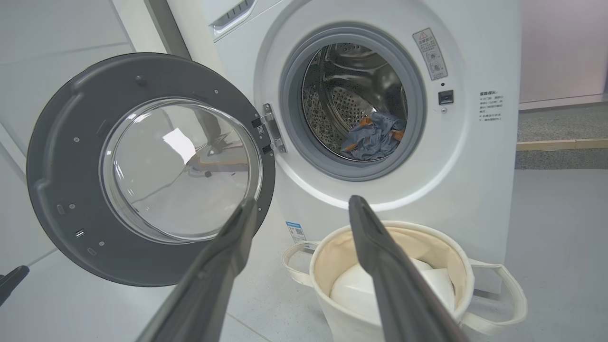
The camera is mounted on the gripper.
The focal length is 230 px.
Relative to the camera, the little blue label seen at (296, 231) sits at a depth of 80.8 cm.
Looking through the camera, pixel (383, 90) is about 78.3 cm away.
From the viewpoint of this photo, pixel (175, 50) is 183.4 cm away.
The distance from the camera to pixel (89, 281) is 109.6 cm.
Of pixel (125, 239) and pixel (48, 175), the camera is farther from pixel (125, 239).
Looking through the camera, pixel (54, 207) is about 33.1 cm away.
Pixel (378, 35) lies at roughly 39.9 cm from the camera.
